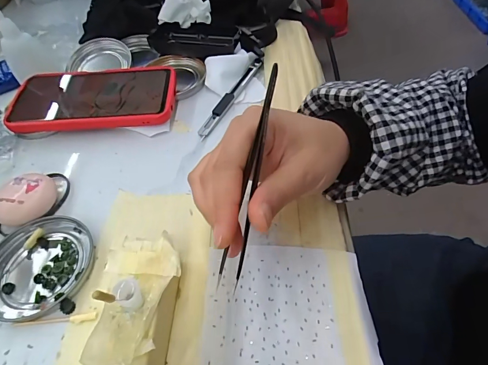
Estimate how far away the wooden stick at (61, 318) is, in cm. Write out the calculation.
Edge pixels: (16, 323), (99, 315)
True size across the line of sight ≈ 5.6 cm
Size in pixels = √((99 − 16)² + (323 − 315)²) = 83 px
Focal length ≈ 330 px
Depth = focal length × true size ÷ size in pixels = 330 × 5.6 ÷ 83 = 22.3 cm
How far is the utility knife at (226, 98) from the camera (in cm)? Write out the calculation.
Edge pixels: (261, 57), (199, 136)
True size across the line of sight ≈ 11.0 cm
Size in pixels = √((261 − 199)² + (136 − 57)²) = 100 px
Depth = focal length × true size ÷ size in pixels = 330 × 11.0 ÷ 100 = 36.3 cm
